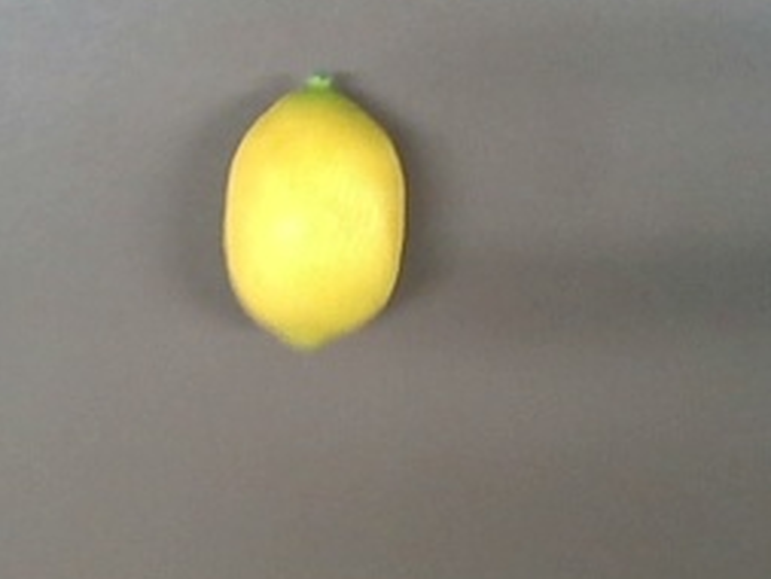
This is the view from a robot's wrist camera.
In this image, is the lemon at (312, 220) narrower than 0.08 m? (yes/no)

yes

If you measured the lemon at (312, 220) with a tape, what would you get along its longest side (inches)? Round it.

Estimated 4 in.

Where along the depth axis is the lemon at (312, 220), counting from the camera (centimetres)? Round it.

I'd say 39 cm.

